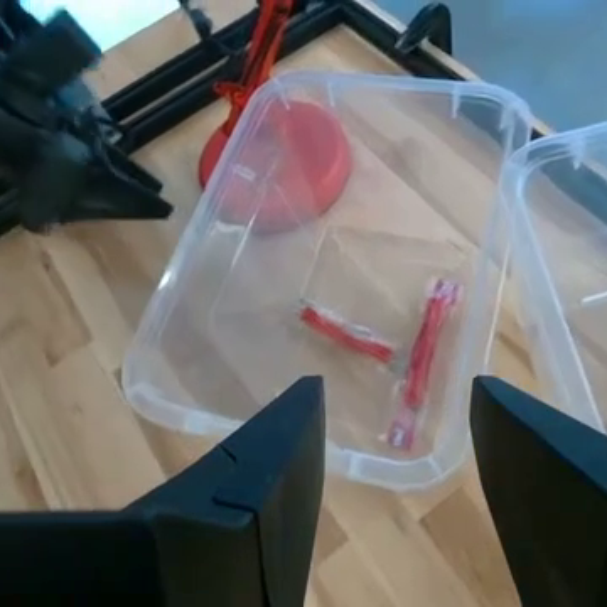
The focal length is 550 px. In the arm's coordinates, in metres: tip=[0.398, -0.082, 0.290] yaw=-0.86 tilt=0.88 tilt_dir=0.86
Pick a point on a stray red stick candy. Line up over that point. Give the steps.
Stray red stick candy: pixel (442, 300)
Spot straight below the gripper: (449, 546)
Gap right in the image ≈ 0.009 m
Gap up in the image ≈ 0.185 m
Image right, in the arm's axes = (cos(yaw), sin(yaw)) = (cos(-0.86), sin(-0.86)) = (0.652, -0.758)
Image up, in the arm's axes = (-sin(yaw), cos(yaw)) = (0.758, 0.652)
Move = gap right × image right + gap up × image up = 0.009 × (0.652, -0.758) + 0.185 × (0.758, 0.652) = (0.146, 0.114) m
Goal = tip + move = (0.398, -0.082) + (0.146, 0.114) = (0.544, 0.032) m
Distance to move = √(0.146² + 0.114²) = 0.185 m
Lined up to begin with (within 0.02 m)? 0.185 ≥ 0.02, so no
